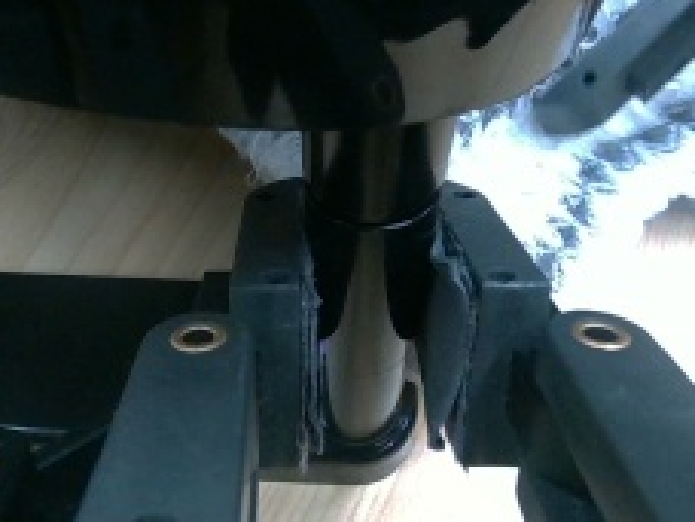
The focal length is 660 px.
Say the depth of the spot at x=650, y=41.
approx. 159 millimetres
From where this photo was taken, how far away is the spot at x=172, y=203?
approx. 171 millimetres
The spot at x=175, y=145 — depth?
approx. 183 millimetres
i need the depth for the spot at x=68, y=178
approx. 175 millimetres
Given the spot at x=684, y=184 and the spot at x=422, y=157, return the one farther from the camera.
the spot at x=684, y=184
